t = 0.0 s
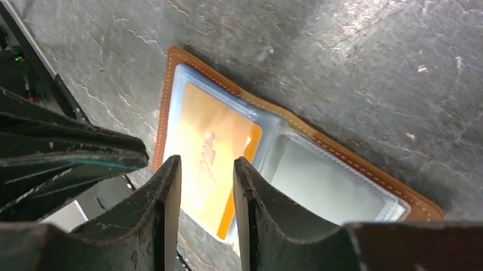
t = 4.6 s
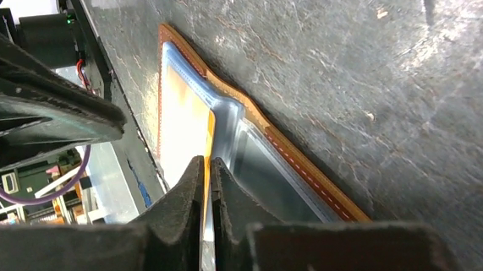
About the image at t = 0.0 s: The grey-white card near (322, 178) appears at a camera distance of 15.2 centimeters.
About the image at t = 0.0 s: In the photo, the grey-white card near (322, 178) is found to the right of the gripper.
